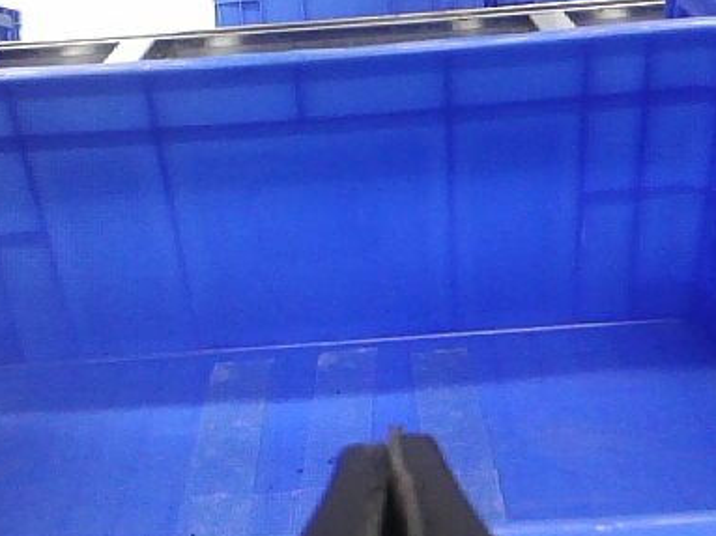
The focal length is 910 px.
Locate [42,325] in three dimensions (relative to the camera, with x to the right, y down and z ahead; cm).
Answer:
(-15.9, 2.9, 46.9)

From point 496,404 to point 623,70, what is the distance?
0.162m

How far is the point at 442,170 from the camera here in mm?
430

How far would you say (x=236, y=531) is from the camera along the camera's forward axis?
1.206 feet

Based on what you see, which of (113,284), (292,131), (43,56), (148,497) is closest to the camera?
(148,497)

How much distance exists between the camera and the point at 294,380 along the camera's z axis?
1.479 ft

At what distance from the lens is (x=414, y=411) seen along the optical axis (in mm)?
422

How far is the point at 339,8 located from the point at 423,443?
1.209 m

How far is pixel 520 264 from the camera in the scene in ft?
1.490

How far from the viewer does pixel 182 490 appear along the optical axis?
15.39 inches

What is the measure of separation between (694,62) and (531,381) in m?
0.163

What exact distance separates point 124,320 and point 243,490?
0.125m

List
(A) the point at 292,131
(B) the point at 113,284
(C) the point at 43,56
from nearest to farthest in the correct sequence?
(A) the point at 292,131, (B) the point at 113,284, (C) the point at 43,56

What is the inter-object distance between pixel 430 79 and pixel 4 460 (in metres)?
0.256

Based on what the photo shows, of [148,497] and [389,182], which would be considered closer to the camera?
[148,497]

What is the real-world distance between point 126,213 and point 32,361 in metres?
0.100

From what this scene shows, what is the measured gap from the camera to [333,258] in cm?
45.2

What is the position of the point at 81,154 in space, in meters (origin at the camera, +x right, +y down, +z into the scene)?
(-0.127, -0.053, 0.427)

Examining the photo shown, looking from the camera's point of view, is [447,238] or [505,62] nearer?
[505,62]

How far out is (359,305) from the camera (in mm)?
464

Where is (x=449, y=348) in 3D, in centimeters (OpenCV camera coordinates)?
(4.7, 4.1, 46.4)

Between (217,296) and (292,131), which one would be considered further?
(217,296)

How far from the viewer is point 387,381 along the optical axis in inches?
17.45
